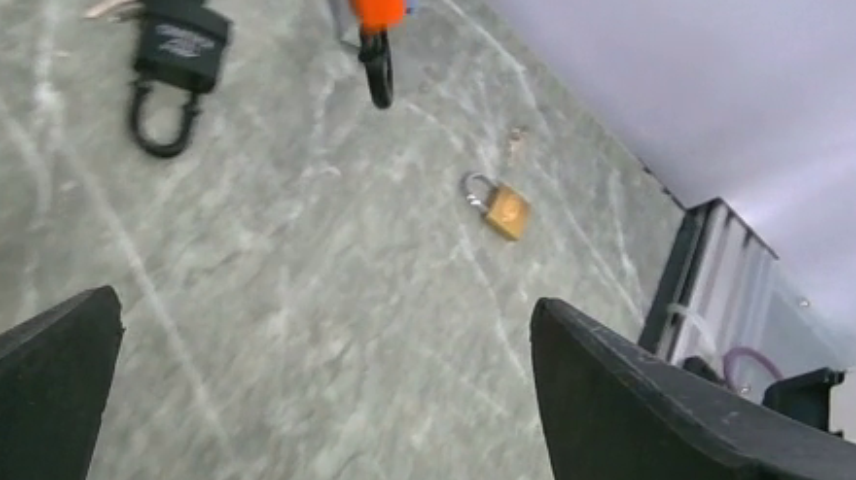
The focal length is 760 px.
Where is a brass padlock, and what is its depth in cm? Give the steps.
Pixel: (504, 208)
Edges: (469, 174), (524, 229)
Apparent span = sqrt((524 - 469)^2 + (229 - 174)^2) = 78 px
True span ≈ 5.9 cm
Depth = focal length * true span / apparent span = 760 * 5.9 / 78 = 57.5 cm
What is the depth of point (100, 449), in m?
0.379
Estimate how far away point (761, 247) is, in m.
0.760
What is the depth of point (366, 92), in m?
0.560
